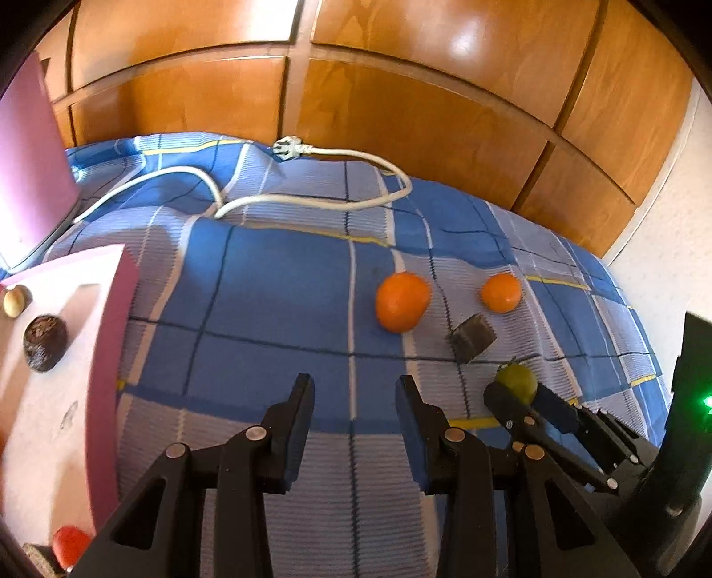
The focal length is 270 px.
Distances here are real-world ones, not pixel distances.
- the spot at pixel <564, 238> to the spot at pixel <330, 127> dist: 0.451 m.
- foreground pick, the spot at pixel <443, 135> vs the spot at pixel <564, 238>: The spot at pixel <443, 135>.
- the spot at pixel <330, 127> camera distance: 0.292 m.
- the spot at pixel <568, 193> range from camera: 0.352 m.
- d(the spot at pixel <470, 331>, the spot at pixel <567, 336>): 0.160 m.
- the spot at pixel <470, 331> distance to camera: 0.169 m.
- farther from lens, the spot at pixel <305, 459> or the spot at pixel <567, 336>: The spot at pixel <567, 336>.
